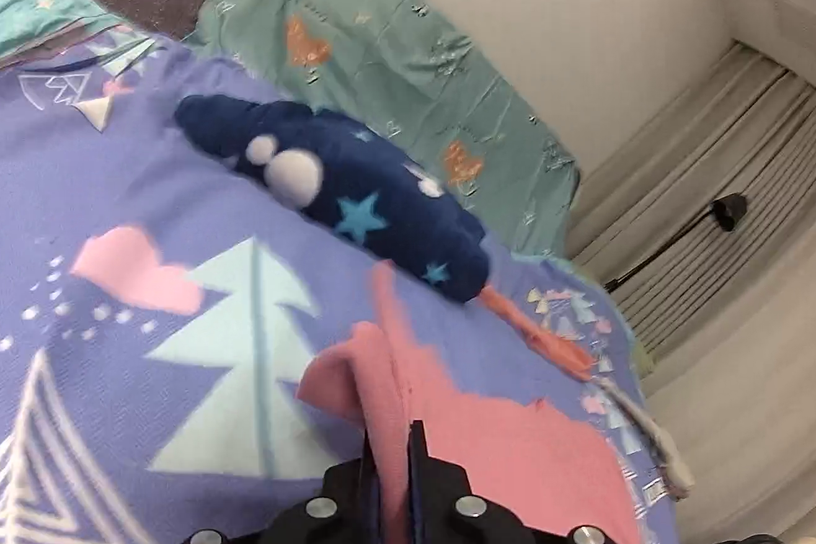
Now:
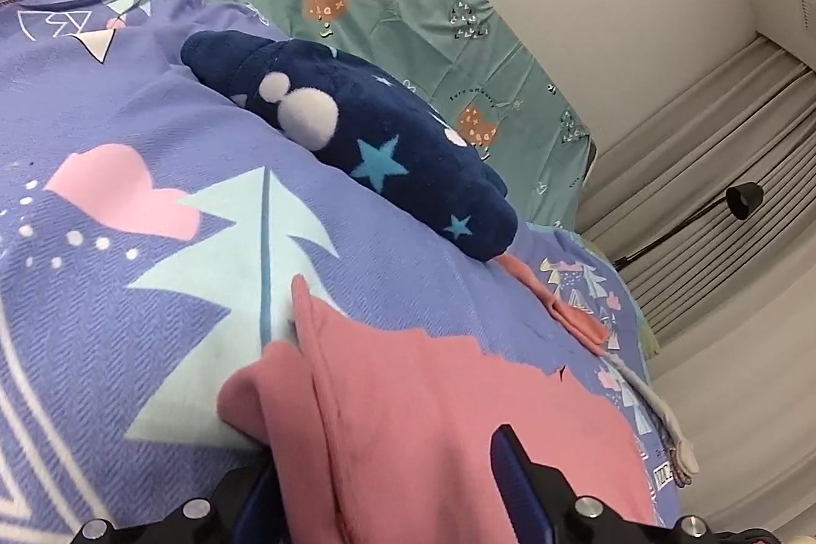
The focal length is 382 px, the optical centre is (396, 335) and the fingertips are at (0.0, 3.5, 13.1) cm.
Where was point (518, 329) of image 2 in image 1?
[492, 367]
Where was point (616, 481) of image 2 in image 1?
[594, 503]
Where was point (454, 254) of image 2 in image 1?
[431, 301]
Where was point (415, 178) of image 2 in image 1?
[392, 231]
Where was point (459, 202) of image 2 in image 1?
[434, 252]
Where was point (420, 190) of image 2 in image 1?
[398, 241]
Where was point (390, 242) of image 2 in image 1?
[368, 300]
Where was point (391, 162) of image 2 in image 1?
[370, 218]
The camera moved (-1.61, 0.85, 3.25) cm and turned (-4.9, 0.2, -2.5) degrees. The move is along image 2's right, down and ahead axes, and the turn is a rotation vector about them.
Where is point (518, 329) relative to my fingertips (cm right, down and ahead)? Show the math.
Match in image 1: (492, 367)
Lens distortion: small
With the camera's turn undone = (492, 367) rotated by (4.9, -0.2, 2.5) degrees = (489, 338)
Parallax in x = 489 − 518 = -29 px
Pixels from centre = 489 − 396 = 93 px
Depth = (focal length × move right − pixels from centre × move ahead) ÷ parallax = (382 × (-1.61) − 93 × 3.25) ÷ (-29) = (-615.02 − 302.25) ÷ (-29) = -917.27 ÷ (-29) = 31.6 cm
Right of the camera ≈ 10.4 cm
Down from the camera ≈ -0.5 cm
Offset = (right, down, depth) − fingertips = (10.4, -0.5, 31.6) − (0.0, 3.5, 13.1) = (10.4, -4.0, 18.5) cm
Between the fingers? no
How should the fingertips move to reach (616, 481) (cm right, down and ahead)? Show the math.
Match in image 1: (594, 503)
Lens distortion: too large to triangulate
Estimated depth ≈ 26.7 cm
Right of the camera ≈ 18.6 cm
Down from the camera ≈ 12.4 cm
Offset = (right, down, depth) − fingertips = (18.6, 12.4, 26.7) − (0.0, 3.5, 13.1) = (18.6, 8.9, 13.6) cm
Between the fingers? no
